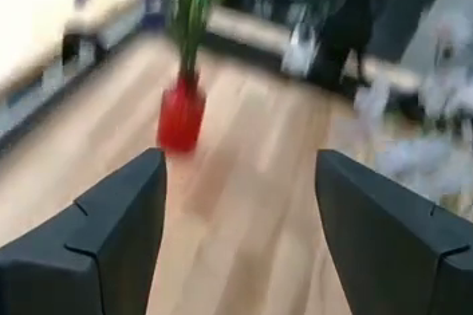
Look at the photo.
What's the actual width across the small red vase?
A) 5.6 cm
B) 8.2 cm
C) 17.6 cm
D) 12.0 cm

A) 5.6 cm

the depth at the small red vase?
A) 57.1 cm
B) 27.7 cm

A) 57.1 cm

